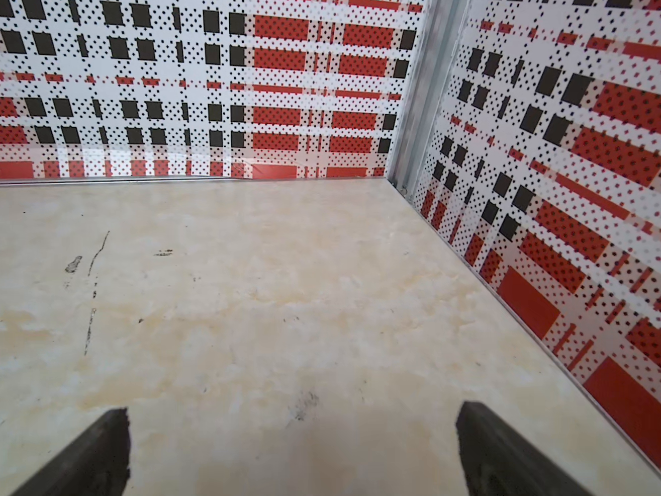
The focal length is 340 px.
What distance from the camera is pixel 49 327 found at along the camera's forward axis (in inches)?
8.88

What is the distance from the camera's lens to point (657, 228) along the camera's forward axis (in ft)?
0.914

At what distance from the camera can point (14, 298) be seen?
239 millimetres

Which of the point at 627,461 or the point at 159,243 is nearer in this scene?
the point at 627,461

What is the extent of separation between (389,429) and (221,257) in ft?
0.647

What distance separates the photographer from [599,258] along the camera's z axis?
31.6cm

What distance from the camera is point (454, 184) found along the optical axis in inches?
18.67

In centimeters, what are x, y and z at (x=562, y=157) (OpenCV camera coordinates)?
(21.2, -7.9, 33.8)

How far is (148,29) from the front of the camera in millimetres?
372

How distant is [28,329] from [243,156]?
1.101 ft

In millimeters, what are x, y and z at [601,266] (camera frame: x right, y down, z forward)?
(226, 14, 314)

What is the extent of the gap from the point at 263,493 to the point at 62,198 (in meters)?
0.365

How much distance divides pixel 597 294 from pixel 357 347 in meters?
0.219

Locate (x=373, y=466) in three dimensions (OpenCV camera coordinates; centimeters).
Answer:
(2.3, 11.7, 19.9)

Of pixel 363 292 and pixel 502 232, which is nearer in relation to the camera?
pixel 363 292

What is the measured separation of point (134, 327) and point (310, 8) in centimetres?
39.2

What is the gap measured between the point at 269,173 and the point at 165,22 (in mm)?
219

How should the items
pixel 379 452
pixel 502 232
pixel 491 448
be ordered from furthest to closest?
pixel 502 232 → pixel 379 452 → pixel 491 448

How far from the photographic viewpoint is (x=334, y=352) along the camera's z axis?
0.255 meters

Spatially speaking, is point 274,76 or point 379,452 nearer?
point 379,452

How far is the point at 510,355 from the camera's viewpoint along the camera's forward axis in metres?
0.283

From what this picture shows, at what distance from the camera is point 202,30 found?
39.0 cm

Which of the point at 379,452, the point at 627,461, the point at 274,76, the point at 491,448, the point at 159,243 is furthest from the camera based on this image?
the point at 274,76
